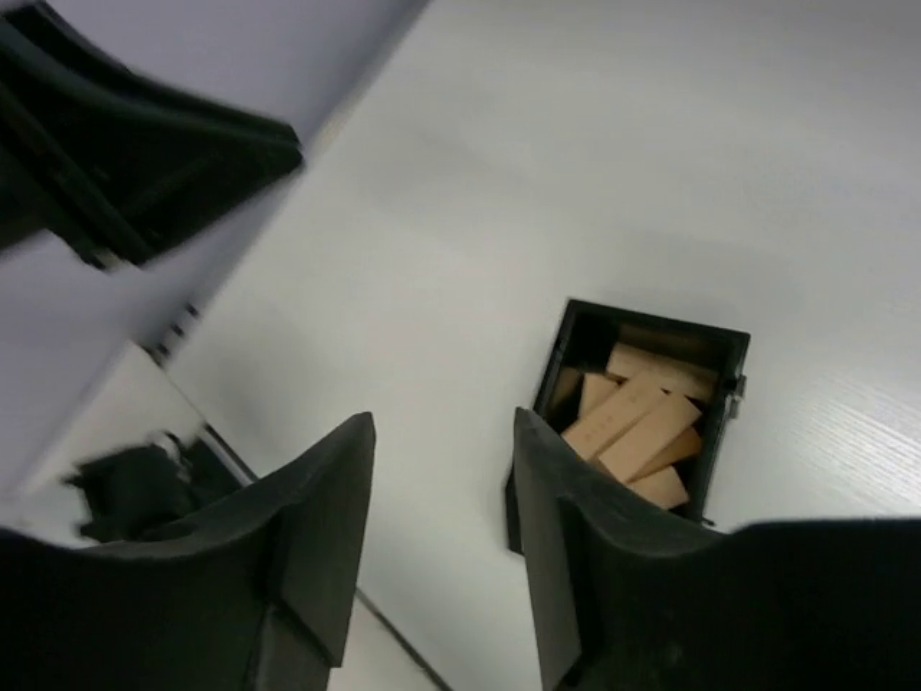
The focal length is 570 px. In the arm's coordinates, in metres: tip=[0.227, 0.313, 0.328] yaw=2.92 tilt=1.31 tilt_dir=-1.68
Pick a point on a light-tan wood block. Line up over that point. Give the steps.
Light-tan wood block: at (682, 377)
Spot straight below the gripper: (626, 532)
Offset right in the image ~ 0.055 m
Offset up in the image ~ 0.094 m
Image right, in the arm's axes = (cos(yaw), sin(yaw)) = (cos(2.92), sin(2.92)) = (-0.976, 0.220)
Image up, in the arm's axes = (-sin(yaw), cos(yaw)) = (-0.220, -0.976)
Move = offset right * image right + offset up * image up = 0.055 * (-0.976, 0.220) + 0.094 * (-0.220, -0.976) = (-0.074, -0.080) m
New position = tip + move = (0.227, 0.313) + (-0.074, -0.080) = (0.153, 0.233) m
Distance to move = sqrt((-0.074)**2 + (-0.080)**2) = 0.109 m
Lined up before the move (within 0.02 m)? 0.109 >= 0.02, so no
